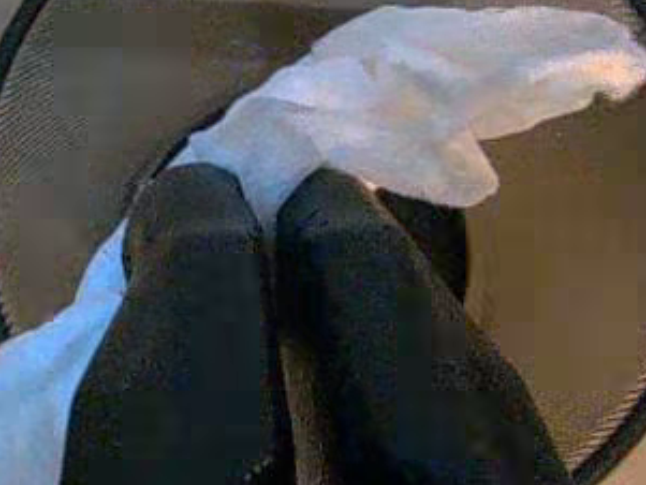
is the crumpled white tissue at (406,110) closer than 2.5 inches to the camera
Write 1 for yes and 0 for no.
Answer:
0
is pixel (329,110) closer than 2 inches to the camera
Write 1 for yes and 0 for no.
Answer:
0
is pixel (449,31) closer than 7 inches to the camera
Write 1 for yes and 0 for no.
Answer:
1
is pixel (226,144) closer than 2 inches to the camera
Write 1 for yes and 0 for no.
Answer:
0
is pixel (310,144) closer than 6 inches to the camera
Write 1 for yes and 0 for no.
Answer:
1
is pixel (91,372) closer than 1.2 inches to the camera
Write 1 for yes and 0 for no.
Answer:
0
